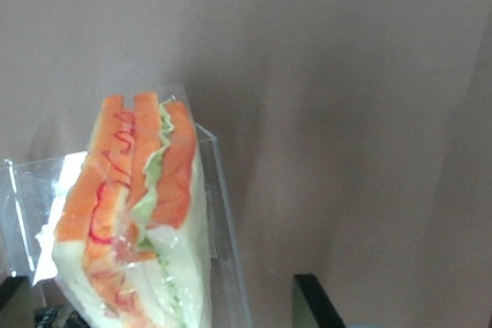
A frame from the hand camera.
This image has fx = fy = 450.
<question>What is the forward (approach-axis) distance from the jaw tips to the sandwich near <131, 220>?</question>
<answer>about 9 mm</answer>
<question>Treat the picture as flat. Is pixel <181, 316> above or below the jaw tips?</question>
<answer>below</answer>
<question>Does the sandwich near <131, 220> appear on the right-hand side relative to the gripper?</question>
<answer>no</answer>
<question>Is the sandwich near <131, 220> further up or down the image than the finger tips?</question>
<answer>up</answer>
